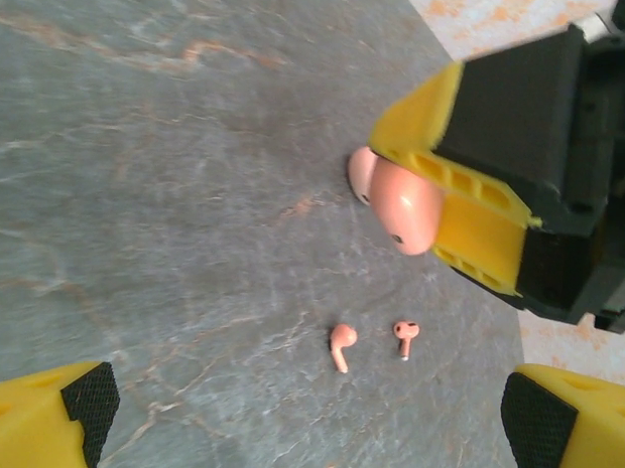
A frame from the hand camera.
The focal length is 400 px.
true distance point 169,61 to point 298,316: 6.4 inches.
point 272,303 range from camera: 9.1 inches.
point 169,61 distance from viewpoint: 8.0 inches.
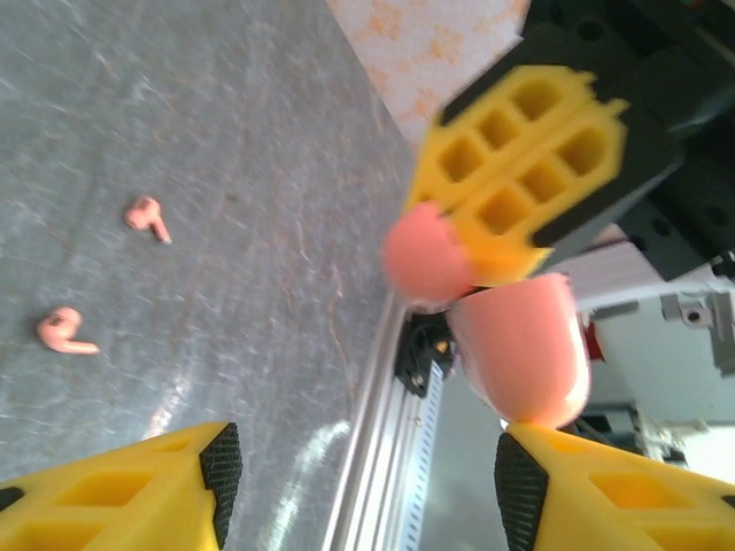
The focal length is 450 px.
true distance point 632,354 to point 156,348: 144.3 inches.
point 632,354 range from camera: 128.2 inches.
point 156,348 distance from viewpoint: 11.6 inches.
